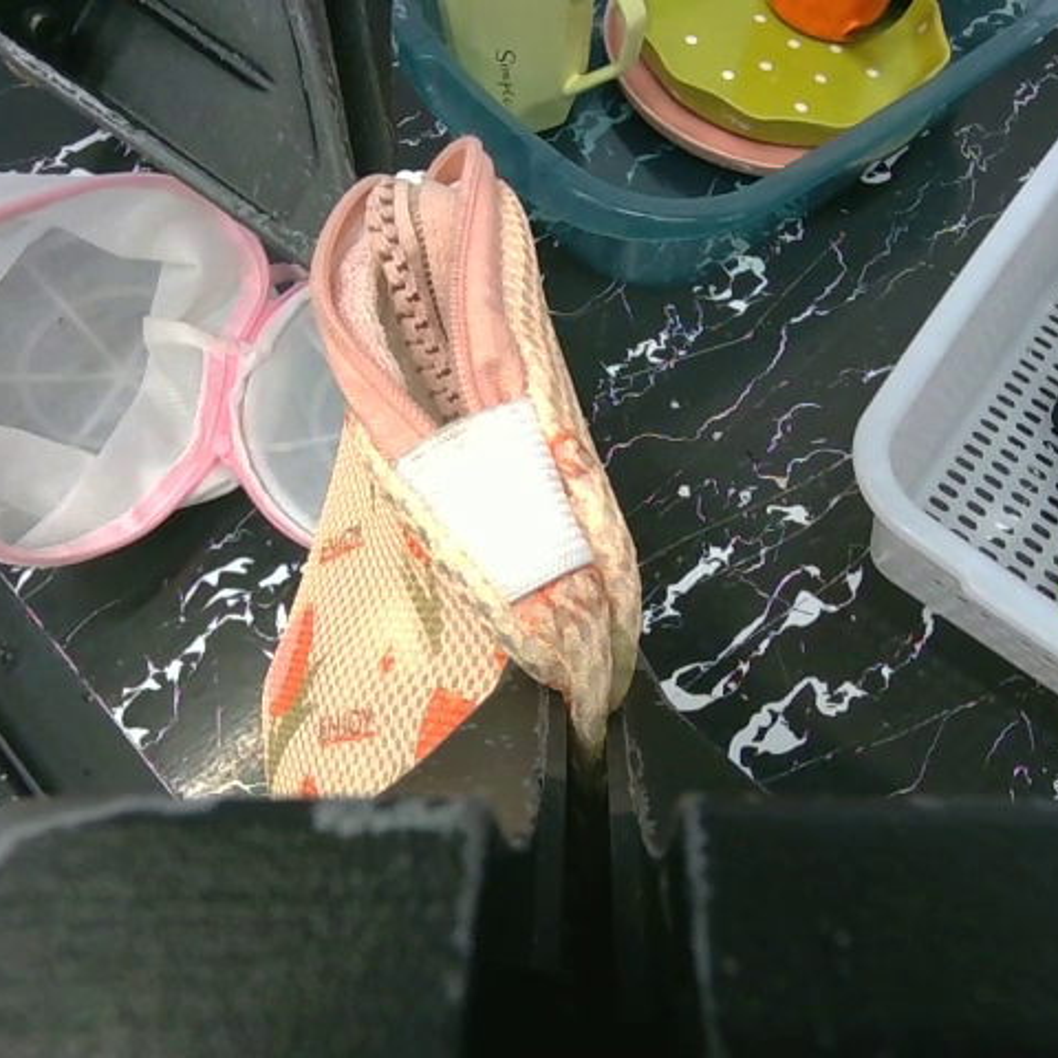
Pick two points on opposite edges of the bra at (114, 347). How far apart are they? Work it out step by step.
Actual size ≈ 15.3 cm
Edges: (114, 177), (114, 549)
Size in pixels = 549 - 177 = 372 px
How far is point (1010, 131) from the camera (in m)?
0.534
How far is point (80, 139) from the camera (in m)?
0.480
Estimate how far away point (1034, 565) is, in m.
0.413
